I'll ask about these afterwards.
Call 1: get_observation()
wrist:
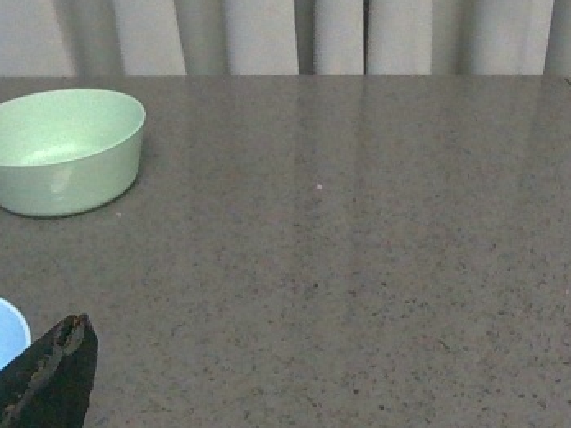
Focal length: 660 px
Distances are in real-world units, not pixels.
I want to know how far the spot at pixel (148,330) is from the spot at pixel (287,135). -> Around 231 mm.
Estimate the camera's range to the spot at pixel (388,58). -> Around 617 mm.
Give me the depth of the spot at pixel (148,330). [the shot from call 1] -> Around 327 mm.
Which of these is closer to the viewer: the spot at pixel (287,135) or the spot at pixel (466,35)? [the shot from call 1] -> The spot at pixel (287,135).
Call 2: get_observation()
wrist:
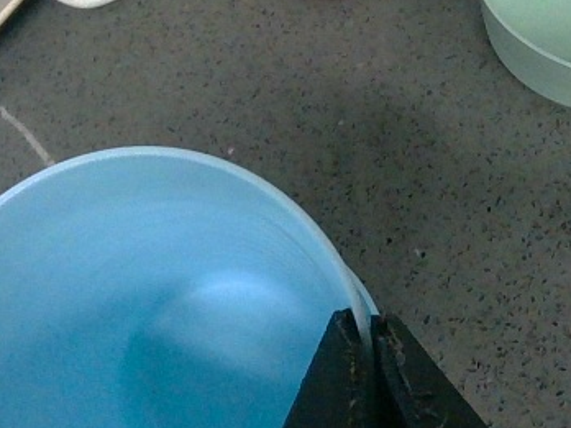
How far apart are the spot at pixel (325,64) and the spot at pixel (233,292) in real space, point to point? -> Around 155 mm.
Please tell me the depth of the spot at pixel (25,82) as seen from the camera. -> Around 317 mm.
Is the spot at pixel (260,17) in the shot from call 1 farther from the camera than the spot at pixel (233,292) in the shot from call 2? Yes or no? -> Yes.
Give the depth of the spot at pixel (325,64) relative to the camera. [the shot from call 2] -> Around 292 mm.
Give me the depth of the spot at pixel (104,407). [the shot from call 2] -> Around 155 mm.
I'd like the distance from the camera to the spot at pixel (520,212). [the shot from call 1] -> Around 413 mm.
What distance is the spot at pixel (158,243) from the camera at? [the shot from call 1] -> Around 390 mm.
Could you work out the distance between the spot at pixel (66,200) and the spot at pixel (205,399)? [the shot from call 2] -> Around 68 mm.
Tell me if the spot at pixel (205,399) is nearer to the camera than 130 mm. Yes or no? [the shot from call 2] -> No.
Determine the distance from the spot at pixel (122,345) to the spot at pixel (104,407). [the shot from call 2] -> Around 15 mm.
